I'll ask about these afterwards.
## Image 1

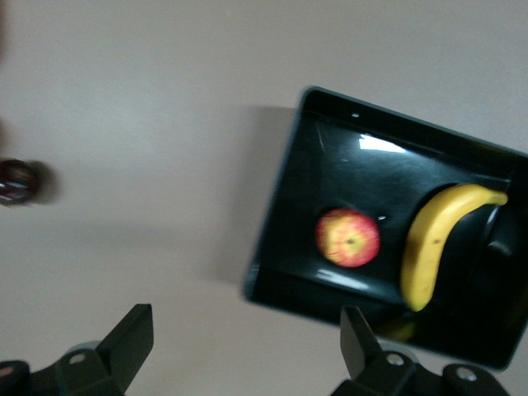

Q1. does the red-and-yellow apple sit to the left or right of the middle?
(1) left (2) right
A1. (2) right

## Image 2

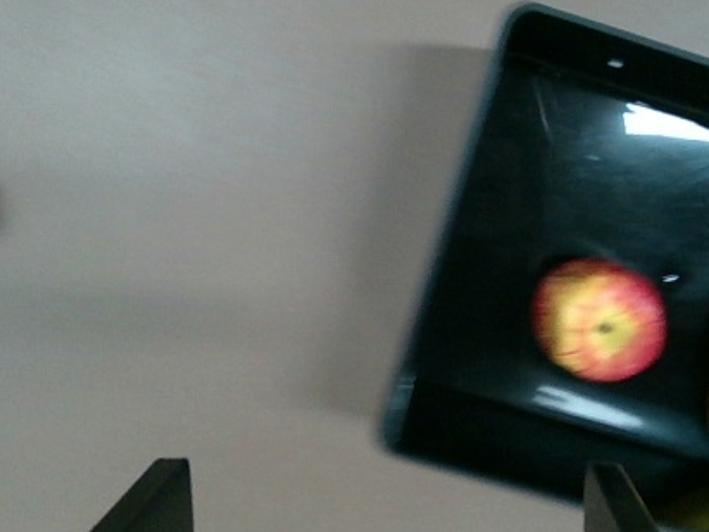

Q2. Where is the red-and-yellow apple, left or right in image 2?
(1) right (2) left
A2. (1) right

